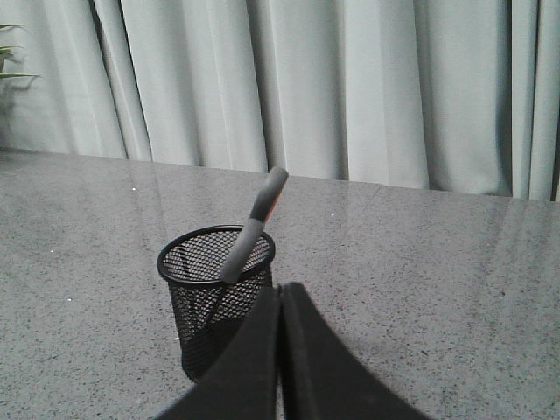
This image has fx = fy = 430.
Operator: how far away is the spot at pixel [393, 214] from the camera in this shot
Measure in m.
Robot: Somewhere near 0.586 m.
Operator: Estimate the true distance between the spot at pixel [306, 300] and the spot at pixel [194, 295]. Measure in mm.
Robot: Looks like 206 mm.
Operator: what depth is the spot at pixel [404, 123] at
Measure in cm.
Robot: I'd estimate 65.1 cm.
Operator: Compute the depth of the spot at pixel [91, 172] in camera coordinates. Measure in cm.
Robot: About 85.9 cm from the camera.
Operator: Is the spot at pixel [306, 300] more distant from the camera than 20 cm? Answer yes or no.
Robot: No
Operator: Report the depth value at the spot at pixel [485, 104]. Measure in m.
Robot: Close to 0.625 m.
